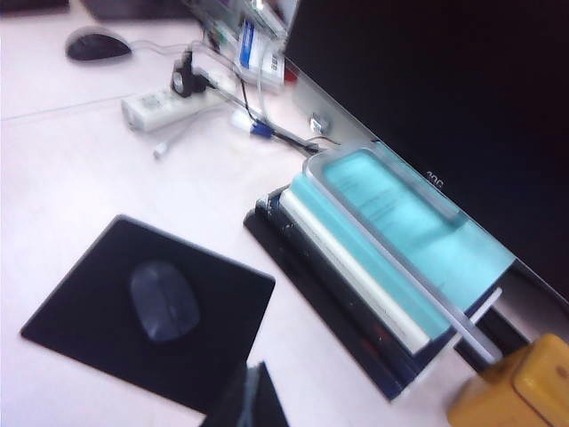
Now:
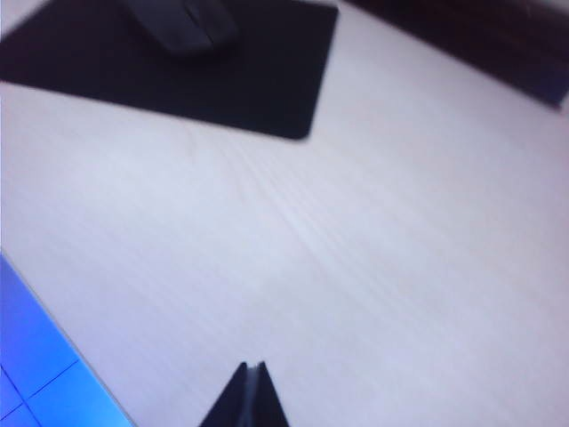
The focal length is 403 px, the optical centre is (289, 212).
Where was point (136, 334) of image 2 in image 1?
out of view
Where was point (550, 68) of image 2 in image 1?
[387, 380]
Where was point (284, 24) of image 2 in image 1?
[235, 297]
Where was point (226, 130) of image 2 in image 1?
[175, 406]
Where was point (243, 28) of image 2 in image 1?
[206, 300]
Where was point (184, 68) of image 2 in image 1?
[159, 342]
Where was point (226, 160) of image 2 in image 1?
out of view
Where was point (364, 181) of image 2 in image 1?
out of view
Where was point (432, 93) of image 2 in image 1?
[314, 379]
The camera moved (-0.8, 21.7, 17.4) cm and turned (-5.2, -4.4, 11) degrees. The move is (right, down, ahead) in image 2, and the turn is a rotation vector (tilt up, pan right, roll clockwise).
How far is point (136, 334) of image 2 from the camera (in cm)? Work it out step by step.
In image 1: out of view, so can't triangulate
Estimated depth ≈ 16.4 cm
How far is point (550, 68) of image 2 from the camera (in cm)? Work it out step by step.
In image 1: (387, 380)
Lens distortion: small
Corrected for the turn = (387, 380) rotated by (5.2, 4.4, -11) degrees = (444, 318)
Parallax in y = 318 - 68 = 250 px
Pixels from centre = 318 - 212 = 106 px
Depth = (focal length · move down - pixels from centre · move ahead) / parallax = (403 · 21.7 - 106 · 17.4) / 250 = (8745.1 - 1844.4) / 250 = 6900.7 / 250 = 27.6 cm
